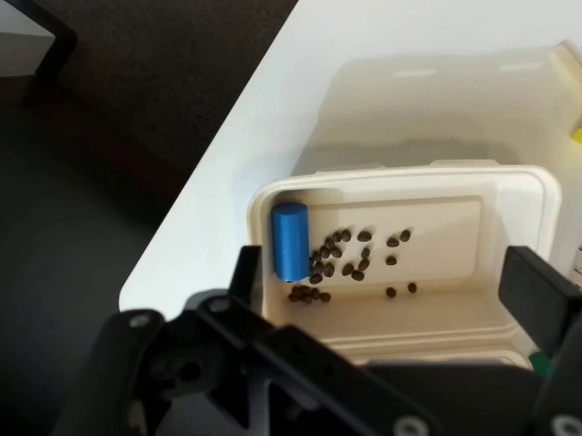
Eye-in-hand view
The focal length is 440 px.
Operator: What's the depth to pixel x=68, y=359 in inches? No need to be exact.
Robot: 28 inches.
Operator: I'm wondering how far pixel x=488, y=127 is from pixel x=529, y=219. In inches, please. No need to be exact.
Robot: 3 inches.
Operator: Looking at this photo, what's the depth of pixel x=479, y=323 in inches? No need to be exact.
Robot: 15 inches.
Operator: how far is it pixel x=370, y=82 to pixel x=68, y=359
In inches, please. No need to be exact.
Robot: 26 inches.
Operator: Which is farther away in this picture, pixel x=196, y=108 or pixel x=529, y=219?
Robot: Pixel x=196, y=108.
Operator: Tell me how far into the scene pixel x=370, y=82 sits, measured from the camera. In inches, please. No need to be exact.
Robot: 14 inches.
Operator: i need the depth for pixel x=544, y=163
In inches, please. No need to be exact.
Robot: 15 inches.
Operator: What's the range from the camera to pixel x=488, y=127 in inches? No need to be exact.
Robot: 14 inches.
